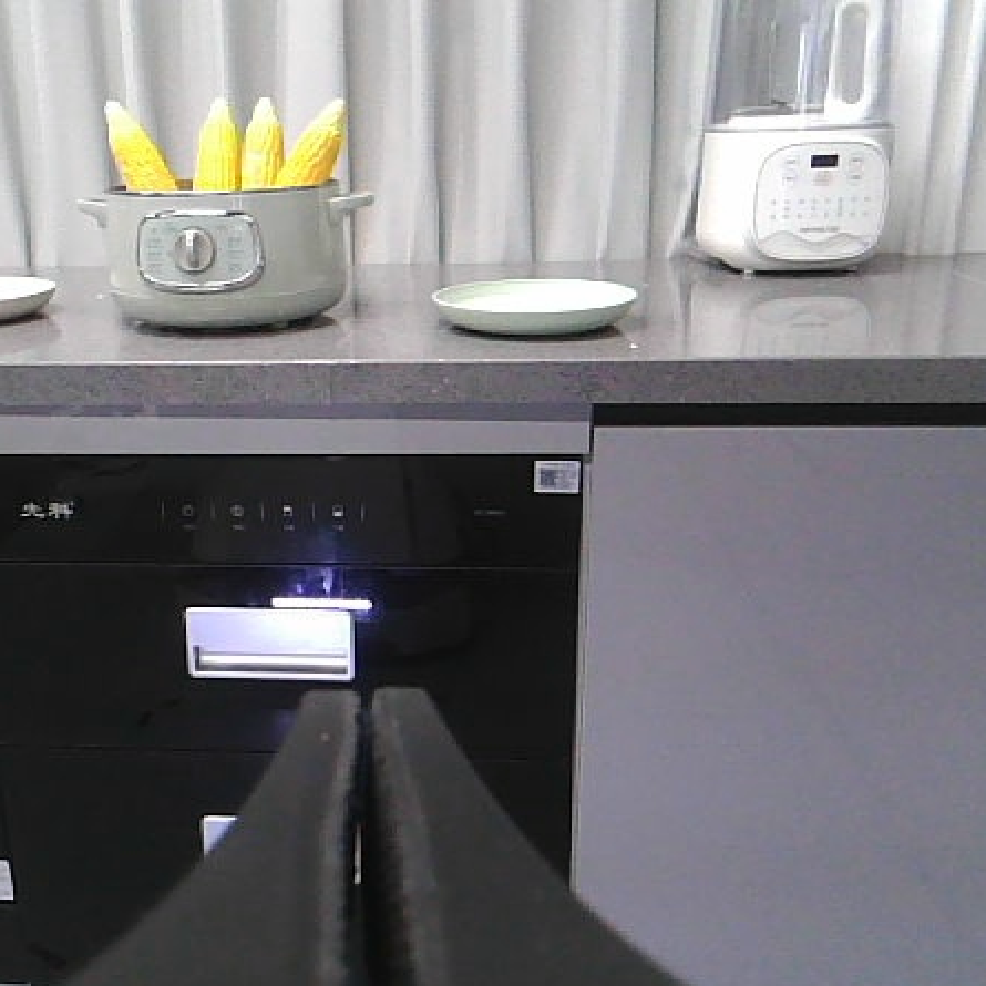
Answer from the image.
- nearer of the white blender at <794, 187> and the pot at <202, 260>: The pot.
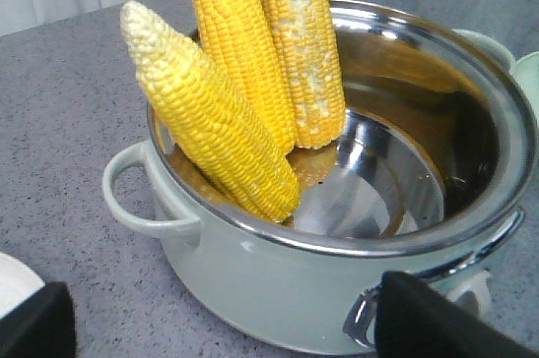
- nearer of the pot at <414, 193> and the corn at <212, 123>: The corn.
